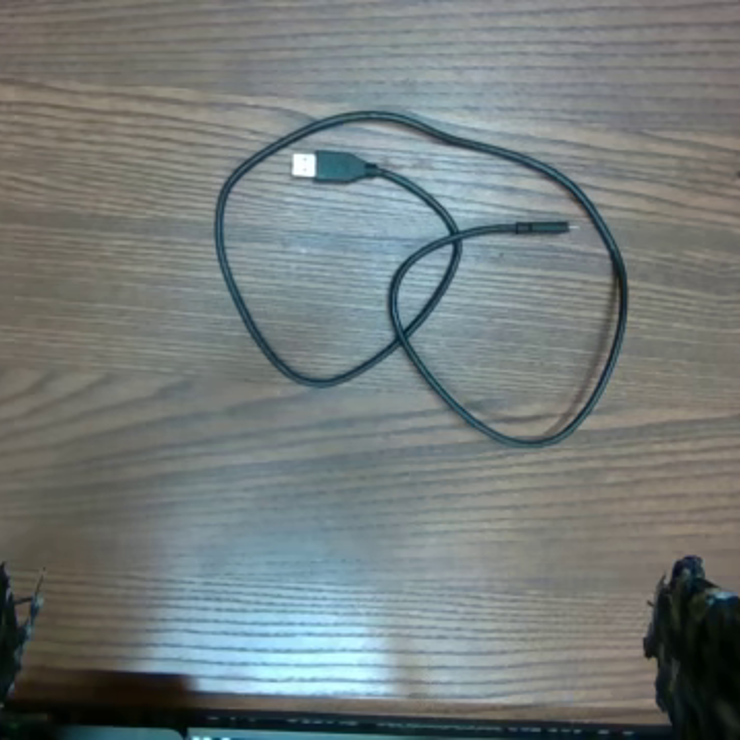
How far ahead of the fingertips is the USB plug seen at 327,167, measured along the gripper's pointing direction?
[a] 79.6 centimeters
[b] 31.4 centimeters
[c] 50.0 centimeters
b
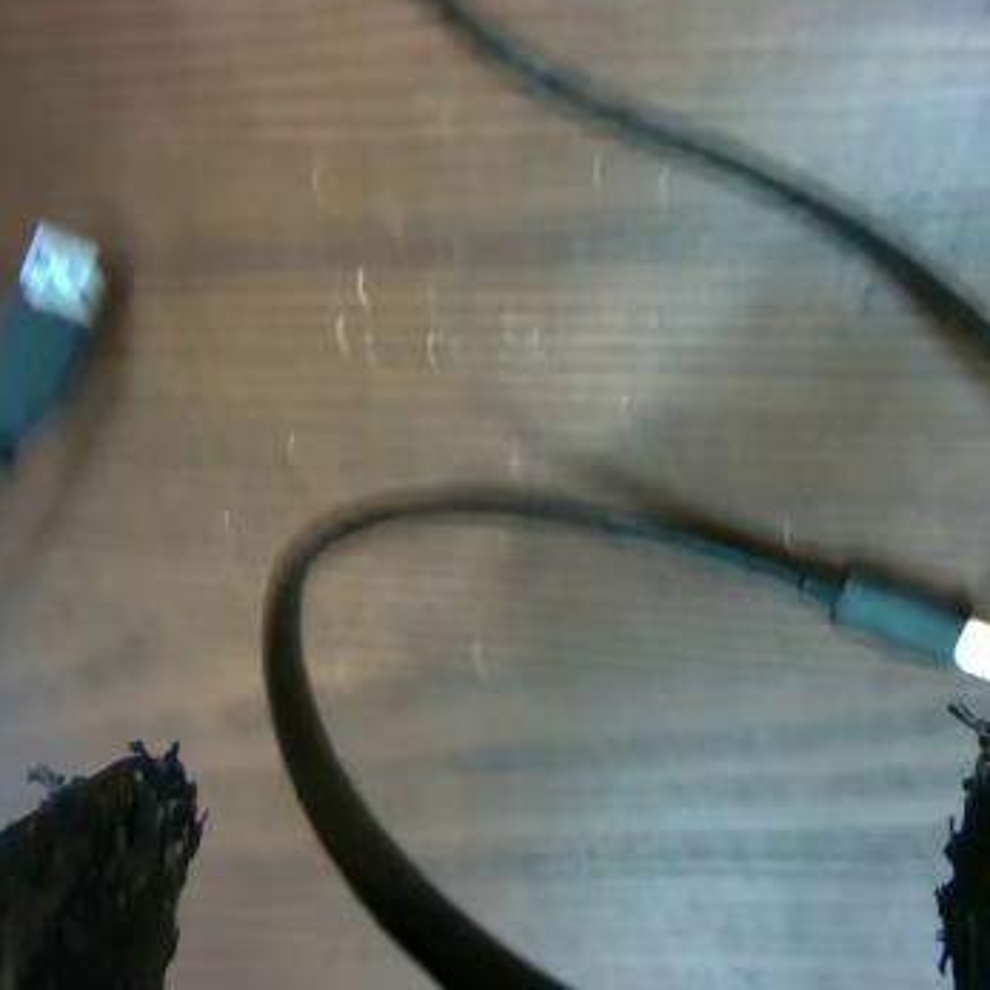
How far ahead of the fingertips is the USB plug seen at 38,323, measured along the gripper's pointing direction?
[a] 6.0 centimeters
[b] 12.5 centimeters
b
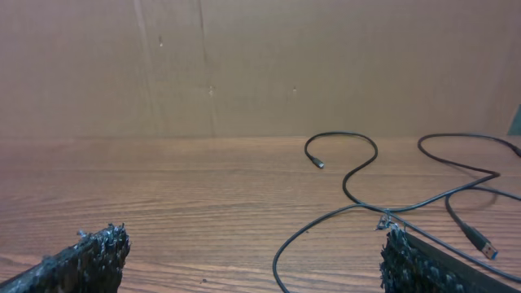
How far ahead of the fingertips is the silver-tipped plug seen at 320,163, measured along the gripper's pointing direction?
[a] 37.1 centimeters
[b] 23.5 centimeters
a
